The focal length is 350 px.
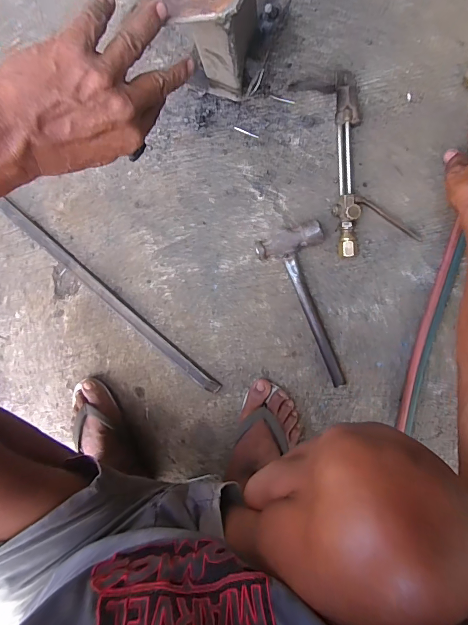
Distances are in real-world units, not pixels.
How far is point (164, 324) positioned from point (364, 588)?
0.482 meters

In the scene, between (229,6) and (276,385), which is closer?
(229,6)

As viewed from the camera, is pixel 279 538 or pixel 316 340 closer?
pixel 279 538

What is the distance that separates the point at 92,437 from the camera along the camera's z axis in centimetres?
59.2

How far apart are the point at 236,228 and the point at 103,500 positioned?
431 millimetres

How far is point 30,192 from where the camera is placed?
0.625 meters

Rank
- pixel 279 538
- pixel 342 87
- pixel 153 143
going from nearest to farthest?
1. pixel 279 538
2. pixel 342 87
3. pixel 153 143

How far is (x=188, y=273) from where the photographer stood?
59.7 centimetres

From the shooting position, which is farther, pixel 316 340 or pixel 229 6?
pixel 316 340

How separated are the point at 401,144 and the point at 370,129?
2.06 inches

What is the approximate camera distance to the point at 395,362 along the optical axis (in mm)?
570

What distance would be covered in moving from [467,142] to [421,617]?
0.574 metres

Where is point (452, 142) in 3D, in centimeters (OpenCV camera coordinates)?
(32.2, -25.1, 51.5)

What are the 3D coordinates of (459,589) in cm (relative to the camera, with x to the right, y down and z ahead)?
(12.2, 14.9, 18.8)

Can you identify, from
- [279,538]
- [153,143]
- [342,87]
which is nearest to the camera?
[279,538]

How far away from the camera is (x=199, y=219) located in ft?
1.917

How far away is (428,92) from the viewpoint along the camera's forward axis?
0.514 m

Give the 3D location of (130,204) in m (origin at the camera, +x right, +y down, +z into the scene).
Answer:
(-0.177, -0.185, 0.599)

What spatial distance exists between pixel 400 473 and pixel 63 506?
0.358m

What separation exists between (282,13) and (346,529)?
626 mm

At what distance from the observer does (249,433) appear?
56.1 centimetres

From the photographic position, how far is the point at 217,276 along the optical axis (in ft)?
1.936

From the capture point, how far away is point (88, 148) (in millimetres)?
258
